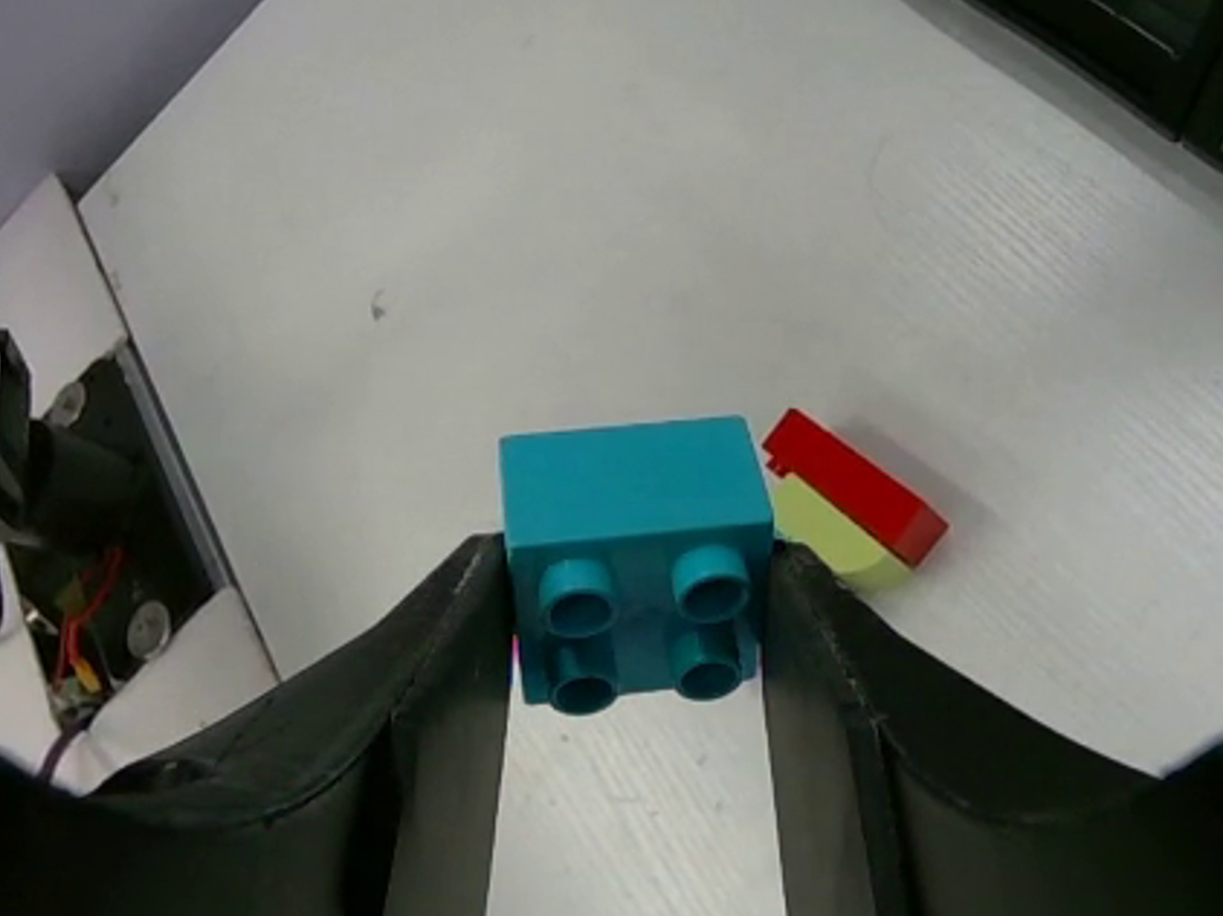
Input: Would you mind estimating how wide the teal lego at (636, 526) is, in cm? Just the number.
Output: 3.0
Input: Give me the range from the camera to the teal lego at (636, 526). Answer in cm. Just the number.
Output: 13.3
